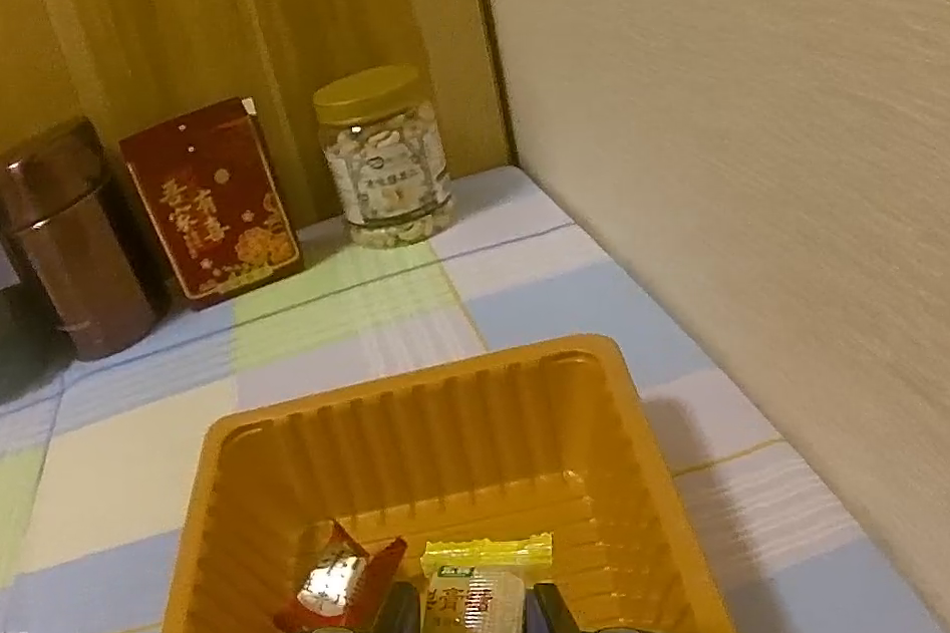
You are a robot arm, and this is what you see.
If the cashew jar were shoved straight away from the brown canister, which way would it slide in the camera's view, right or left?
a. left
b. right
-> b
To lose sight of the brown canister as quickly as possible by panning, which way should the camera go, right or left?
a. right
b. left
-> a
With fake shallow focus locked on the nearest part of the scene, which of the yellow-green wrapped candy @ (x=480, y=611) or the brown canister would look crisper?
a. the yellow-green wrapped candy
b. the brown canister
-> a
Sorting objects by depth in ascending order, with depth measured from the camera, which comes last, the yellow-green wrapped candy @ (x=480, y=611) or the brown canister?
a. the brown canister
b. the yellow-green wrapped candy
-> a
